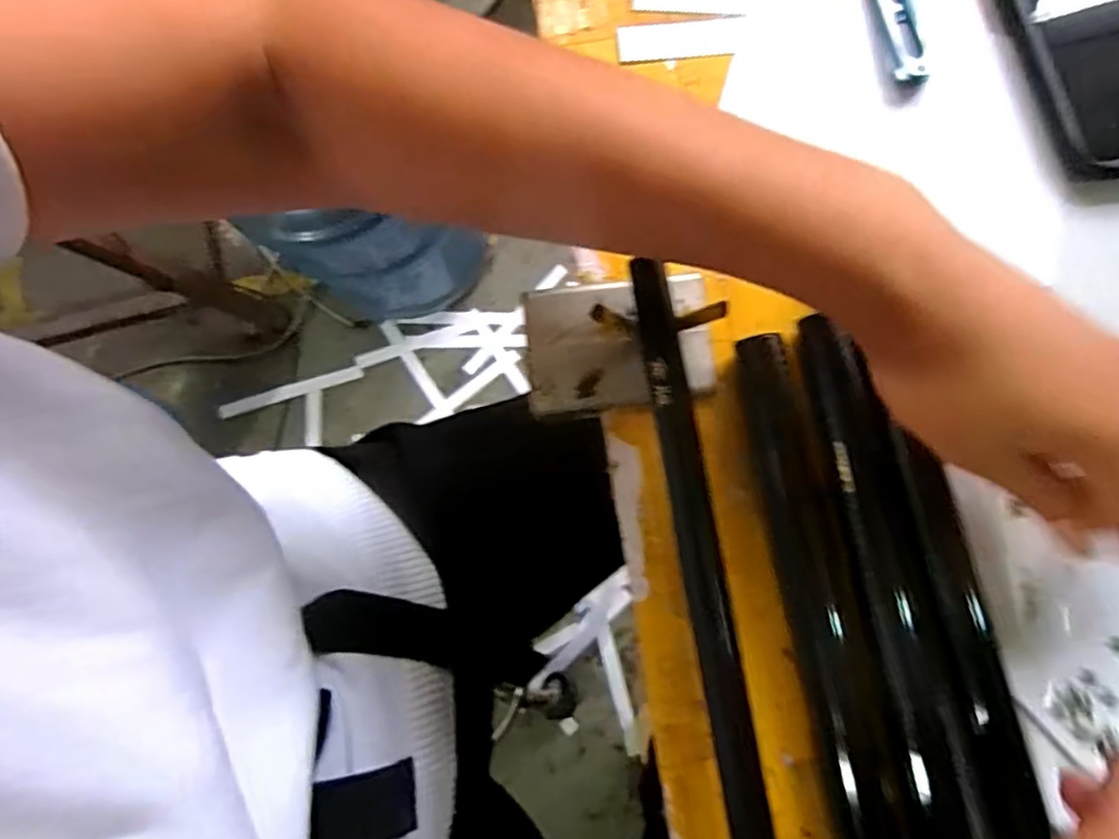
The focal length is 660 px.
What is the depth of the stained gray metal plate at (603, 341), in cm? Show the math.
Edge pixels: (525, 341), (719, 319)
Actual size ≈ 8.7 cm
Apparent size = √((719 - 525)² + (341 - 319)²) = 195 px
Distance from the camera = focal length · actual size / apparent size = 660 · 8.7 / 195 = 29.4 cm
